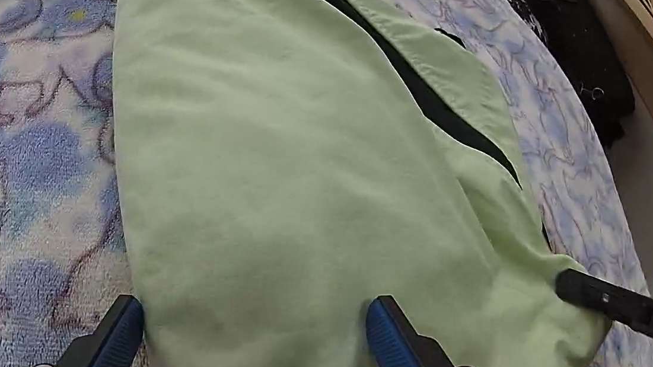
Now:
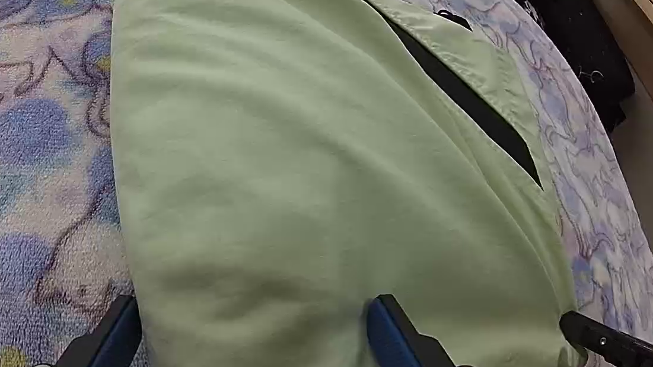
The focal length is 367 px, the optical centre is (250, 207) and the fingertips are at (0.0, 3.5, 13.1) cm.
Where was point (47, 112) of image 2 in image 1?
[59, 137]
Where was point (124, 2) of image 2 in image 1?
[122, 33]
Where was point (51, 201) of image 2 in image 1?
[65, 229]
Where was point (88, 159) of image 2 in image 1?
[100, 187]
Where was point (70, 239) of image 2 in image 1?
[84, 266]
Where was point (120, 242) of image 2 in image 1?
[128, 266]
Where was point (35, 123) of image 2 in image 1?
[46, 147]
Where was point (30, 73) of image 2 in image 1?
[40, 94]
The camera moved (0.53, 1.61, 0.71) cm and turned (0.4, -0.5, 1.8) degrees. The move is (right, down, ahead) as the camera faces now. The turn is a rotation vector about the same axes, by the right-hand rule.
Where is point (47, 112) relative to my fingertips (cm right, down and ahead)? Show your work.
In image 1: (59, 137)
Lens distortion: too large to triangulate
Depth by eye ≈ 15.9 cm
Right of the camera ≈ -10.2 cm
Down from the camera ≈ -4.7 cm
Offset = (right, down, depth) - fingertips = (-10.2, -4.7, 15.9) - (0.0, 3.5, 13.1) = (-10.2, -8.2, 2.8) cm
Between the fingers? no
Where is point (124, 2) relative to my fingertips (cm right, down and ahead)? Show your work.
In image 1: (122, 33)
Lens distortion: too large to triangulate
Depth by eye ≈ 14.6 cm
Right of the camera ≈ -6.0 cm
Down from the camera ≈ -9.6 cm
Offset = (right, down, depth) - fingertips = (-6.0, -9.6, 14.6) - (0.0, 3.5, 13.1) = (-6.0, -13.1, 1.5) cm
Between the fingers? no
